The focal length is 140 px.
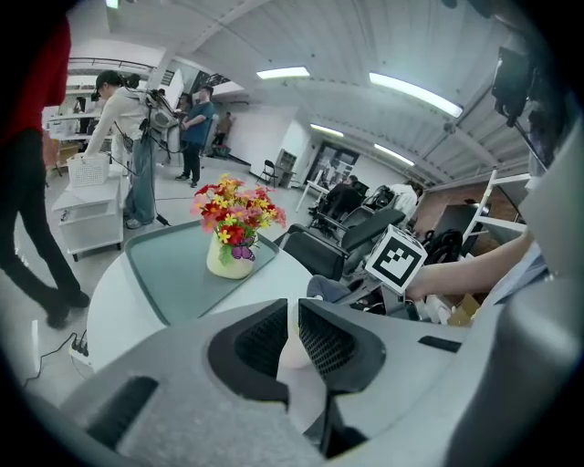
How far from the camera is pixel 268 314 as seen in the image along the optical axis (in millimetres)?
86

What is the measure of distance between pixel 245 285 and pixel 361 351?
0.887ft

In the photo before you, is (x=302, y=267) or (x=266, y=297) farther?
(x=302, y=267)

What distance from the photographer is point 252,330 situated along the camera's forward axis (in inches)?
2.56

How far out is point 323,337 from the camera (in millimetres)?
76

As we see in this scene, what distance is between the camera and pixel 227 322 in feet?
0.214

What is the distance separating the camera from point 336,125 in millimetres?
3662

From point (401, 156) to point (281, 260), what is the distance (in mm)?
4712

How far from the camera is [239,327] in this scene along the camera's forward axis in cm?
6.1

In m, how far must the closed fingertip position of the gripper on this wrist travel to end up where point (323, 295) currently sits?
0.161

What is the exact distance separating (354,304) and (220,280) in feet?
0.823

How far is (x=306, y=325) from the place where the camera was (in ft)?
0.327

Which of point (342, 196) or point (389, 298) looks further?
point (342, 196)

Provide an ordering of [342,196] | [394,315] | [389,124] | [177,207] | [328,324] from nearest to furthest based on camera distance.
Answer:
[328,324], [394,315], [177,207], [342,196], [389,124]

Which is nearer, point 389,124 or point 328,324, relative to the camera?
point 328,324

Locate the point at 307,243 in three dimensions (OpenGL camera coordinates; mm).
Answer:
(98, -60, -829)

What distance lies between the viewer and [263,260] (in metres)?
0.361

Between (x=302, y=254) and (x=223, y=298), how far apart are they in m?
0.652

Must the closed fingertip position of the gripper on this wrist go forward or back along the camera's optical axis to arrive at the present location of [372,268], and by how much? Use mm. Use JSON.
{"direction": "forward", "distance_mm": 66}

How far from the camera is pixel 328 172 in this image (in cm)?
274.6

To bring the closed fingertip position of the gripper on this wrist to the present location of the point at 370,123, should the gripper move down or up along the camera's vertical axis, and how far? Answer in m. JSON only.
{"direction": "up", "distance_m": 2.899}

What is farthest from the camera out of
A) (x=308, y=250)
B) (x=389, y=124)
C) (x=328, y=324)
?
(x=389, y=124)

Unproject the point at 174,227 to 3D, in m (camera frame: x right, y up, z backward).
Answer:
(-0.305, 0.015, -0.297)

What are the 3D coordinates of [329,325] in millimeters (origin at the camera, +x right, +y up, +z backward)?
(23, -55, -71)

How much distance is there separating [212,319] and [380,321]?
0.095m

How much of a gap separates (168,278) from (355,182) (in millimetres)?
2230

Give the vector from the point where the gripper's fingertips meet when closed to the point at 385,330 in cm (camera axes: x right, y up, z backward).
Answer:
(3.8, 0.6, 5.9)
